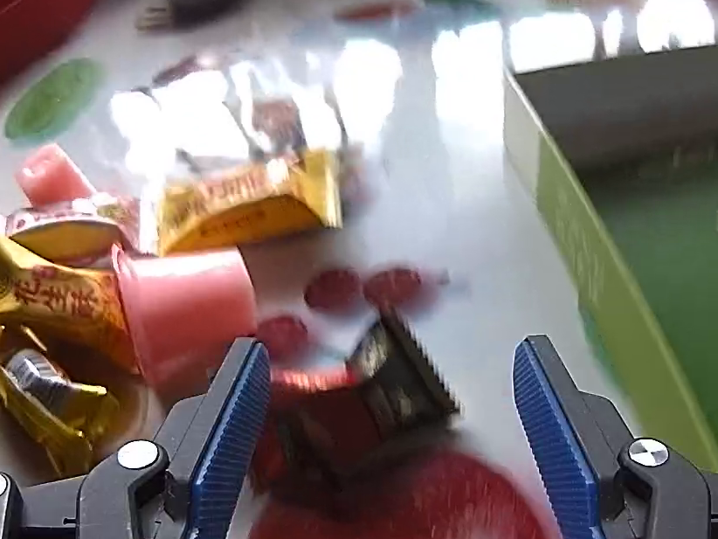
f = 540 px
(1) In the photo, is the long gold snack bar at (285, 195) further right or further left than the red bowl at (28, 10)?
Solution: right
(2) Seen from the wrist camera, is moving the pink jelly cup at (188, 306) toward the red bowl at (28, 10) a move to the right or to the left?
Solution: left
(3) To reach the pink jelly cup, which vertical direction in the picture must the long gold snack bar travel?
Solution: down
